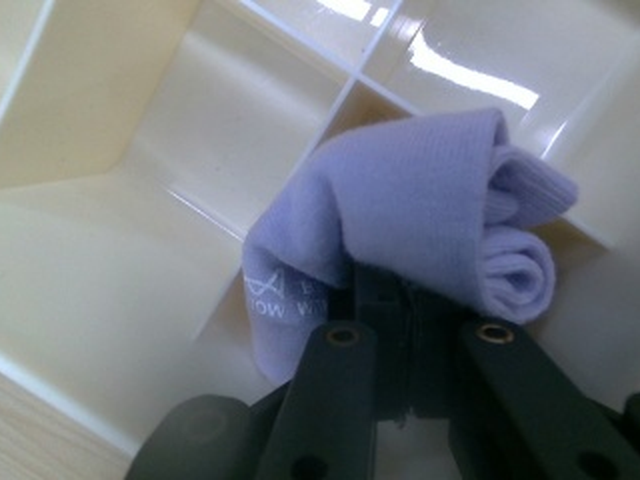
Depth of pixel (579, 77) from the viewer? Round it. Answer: ~11 cm.
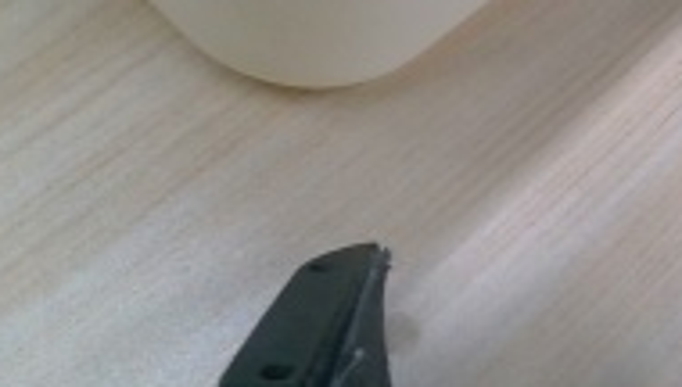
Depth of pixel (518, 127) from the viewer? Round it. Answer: ~13 cm.
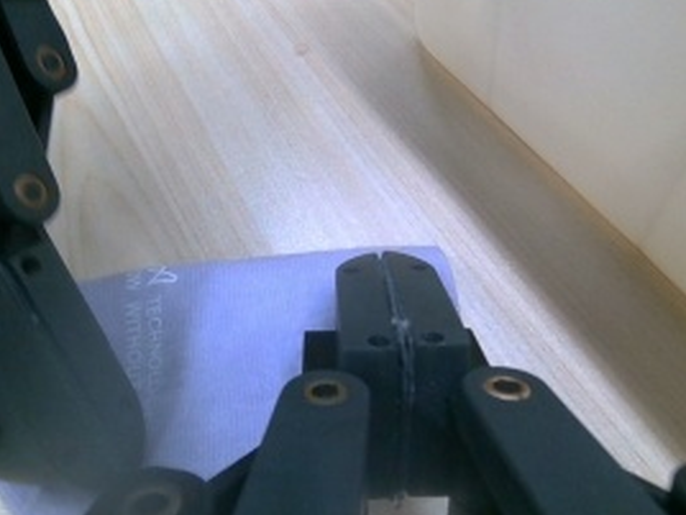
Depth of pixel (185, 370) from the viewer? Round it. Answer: ~9 cm.
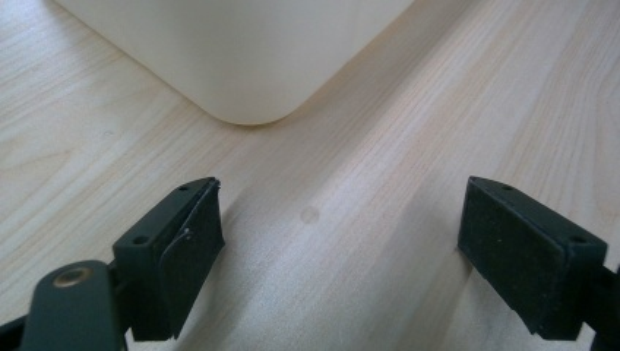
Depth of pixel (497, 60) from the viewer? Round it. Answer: ~15 cm.
